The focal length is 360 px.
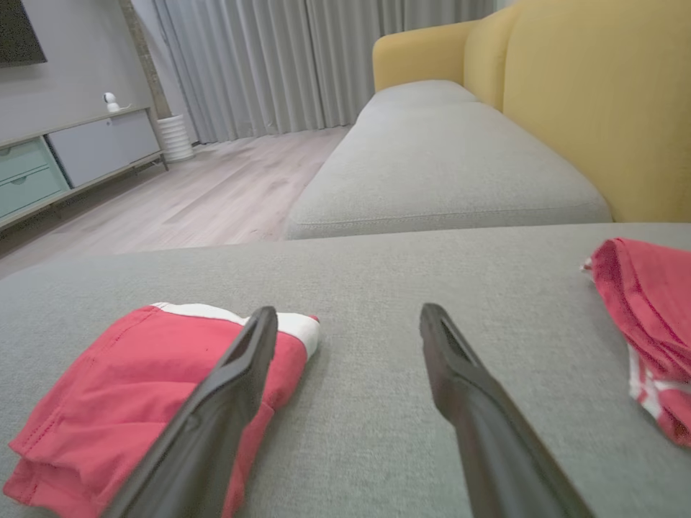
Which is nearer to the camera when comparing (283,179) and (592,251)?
(592,251)

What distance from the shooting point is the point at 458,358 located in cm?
8.6

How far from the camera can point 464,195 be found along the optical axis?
0.590m

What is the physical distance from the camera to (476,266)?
33.7 cm

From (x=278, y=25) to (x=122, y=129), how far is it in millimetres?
1771

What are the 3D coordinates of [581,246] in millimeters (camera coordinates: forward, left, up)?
(351, -233, 12)

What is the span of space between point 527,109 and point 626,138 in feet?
1.946

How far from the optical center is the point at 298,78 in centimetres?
357.6

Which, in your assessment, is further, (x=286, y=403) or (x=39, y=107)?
(x=39, y=107)

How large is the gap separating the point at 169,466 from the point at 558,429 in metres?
0.202

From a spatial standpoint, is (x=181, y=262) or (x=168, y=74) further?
(x=168, y=74)

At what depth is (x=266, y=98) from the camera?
12.201 feet

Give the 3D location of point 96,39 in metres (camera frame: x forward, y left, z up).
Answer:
(2.803, 1.944, 1.711)

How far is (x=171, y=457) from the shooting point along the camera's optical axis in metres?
0.058

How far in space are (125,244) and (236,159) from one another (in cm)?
154.4

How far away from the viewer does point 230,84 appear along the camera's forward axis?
3717 mm

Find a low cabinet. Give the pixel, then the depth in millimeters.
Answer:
[12,165], 1815 millimeters

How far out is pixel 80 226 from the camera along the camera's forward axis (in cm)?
201.4
